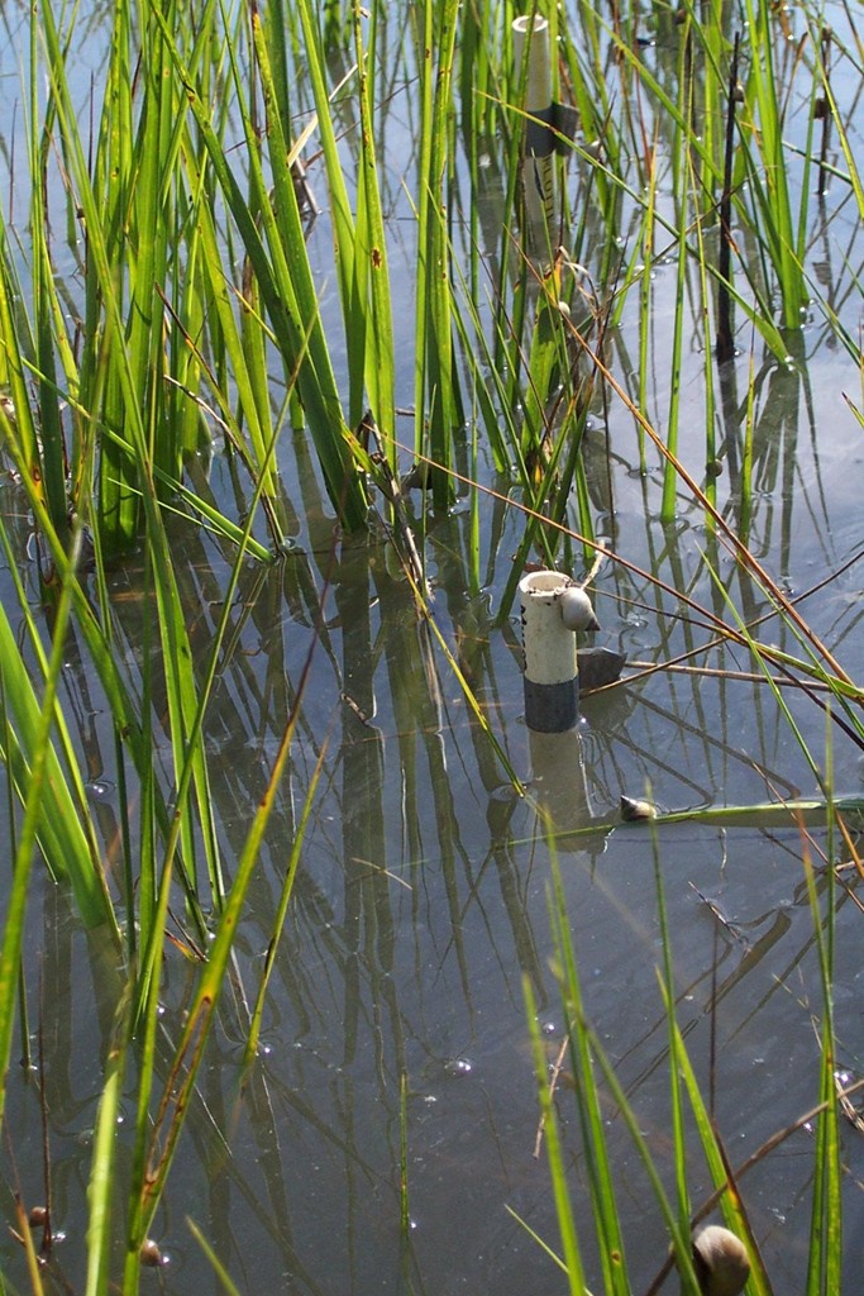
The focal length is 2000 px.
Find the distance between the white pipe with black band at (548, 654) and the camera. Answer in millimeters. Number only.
1110

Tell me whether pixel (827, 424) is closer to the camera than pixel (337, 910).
No.

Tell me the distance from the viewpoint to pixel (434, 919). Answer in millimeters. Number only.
1052

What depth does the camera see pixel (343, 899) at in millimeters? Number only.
1069

